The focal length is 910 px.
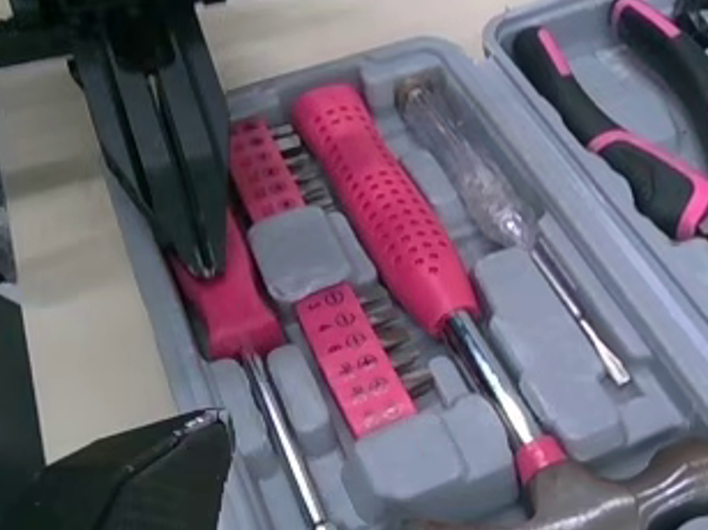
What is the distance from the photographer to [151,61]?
0.25 m

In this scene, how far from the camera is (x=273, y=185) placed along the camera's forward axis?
10.87 inches

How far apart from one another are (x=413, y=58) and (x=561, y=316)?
11.7 centimetres

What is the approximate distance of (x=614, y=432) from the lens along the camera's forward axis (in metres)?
0.21

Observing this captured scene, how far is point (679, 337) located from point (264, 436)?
0.348 ft

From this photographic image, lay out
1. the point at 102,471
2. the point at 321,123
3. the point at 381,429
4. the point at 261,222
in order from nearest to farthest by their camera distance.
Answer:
the point at 102,471, the point at 381,429, the point at 261,222, the point at 321,123

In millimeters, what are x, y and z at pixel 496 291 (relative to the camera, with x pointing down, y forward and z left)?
(7, 241, -38)

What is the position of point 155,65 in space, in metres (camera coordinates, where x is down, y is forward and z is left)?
(-0.053, 0.252, 0.052)

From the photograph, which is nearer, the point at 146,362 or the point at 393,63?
the point at 146,362

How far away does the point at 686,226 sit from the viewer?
0.821 feet

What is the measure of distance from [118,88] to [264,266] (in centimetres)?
5.9

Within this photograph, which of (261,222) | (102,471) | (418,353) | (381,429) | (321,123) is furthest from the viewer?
(321,123)

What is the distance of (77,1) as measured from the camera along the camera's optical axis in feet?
0.79

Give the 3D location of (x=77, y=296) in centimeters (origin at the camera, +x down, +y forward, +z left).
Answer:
(1.0, 28.6, 8.3)

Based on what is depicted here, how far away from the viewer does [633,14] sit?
31.2 cm

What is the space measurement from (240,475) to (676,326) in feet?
0.37

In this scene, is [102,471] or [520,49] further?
[520,49]

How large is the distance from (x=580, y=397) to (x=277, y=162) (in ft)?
0.39

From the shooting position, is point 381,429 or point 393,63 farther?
point 393,63

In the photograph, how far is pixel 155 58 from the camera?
252 millimetres

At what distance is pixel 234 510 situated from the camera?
0.673 ft

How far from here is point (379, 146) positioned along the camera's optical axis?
28.8 centimetres

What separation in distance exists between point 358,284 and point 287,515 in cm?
6.8
